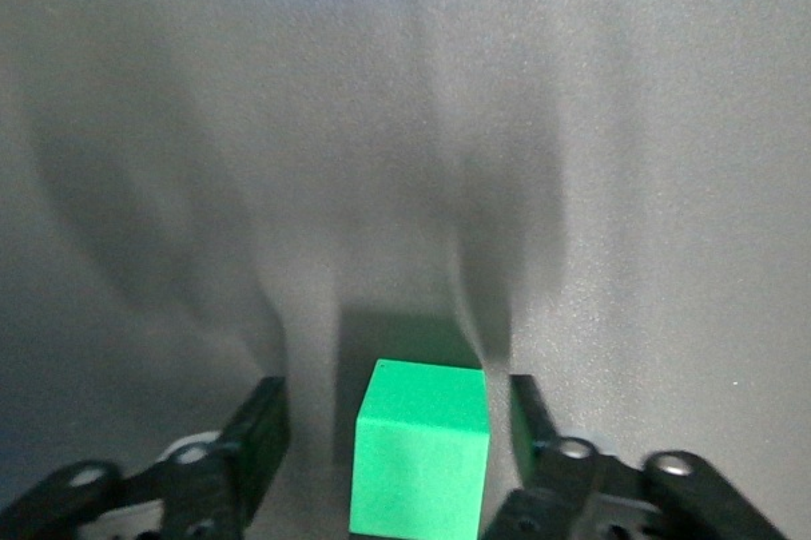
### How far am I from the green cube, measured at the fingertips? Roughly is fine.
40 mm.

